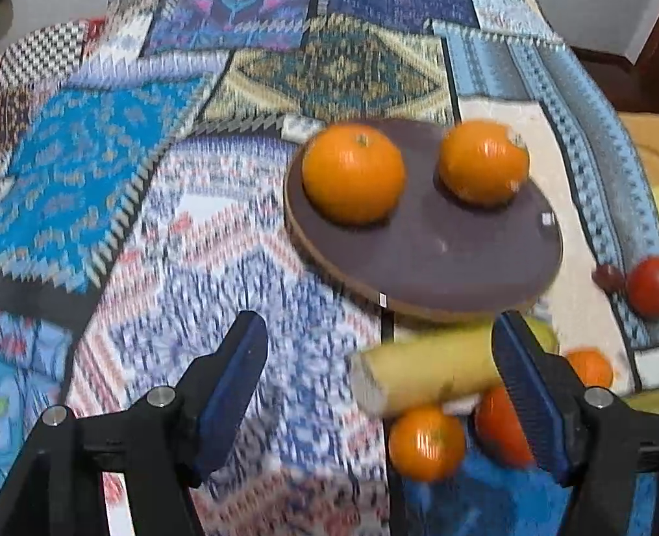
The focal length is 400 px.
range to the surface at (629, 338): 21.8 centimetres
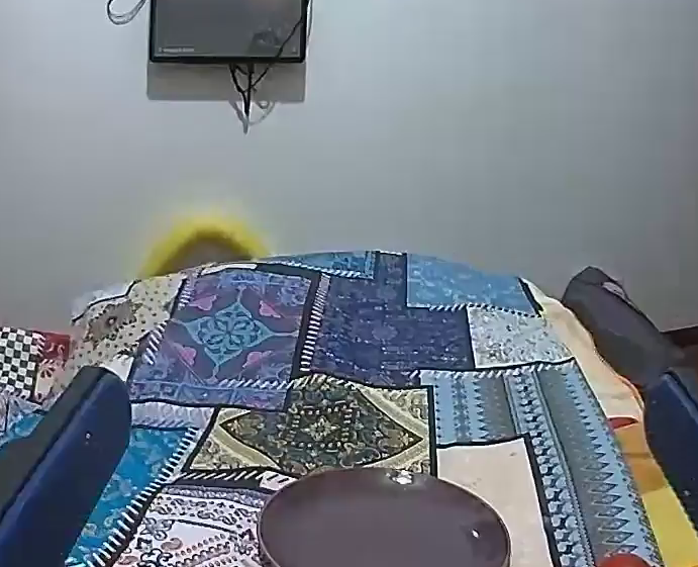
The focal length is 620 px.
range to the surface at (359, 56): 155.1 centimetres
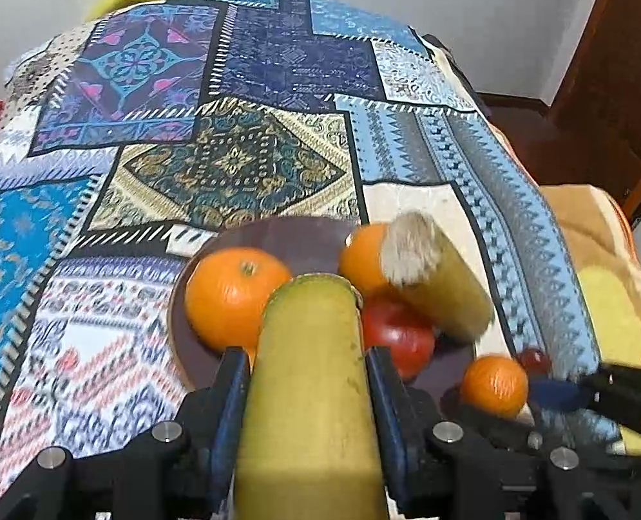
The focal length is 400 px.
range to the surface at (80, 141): 34.8 centimetres
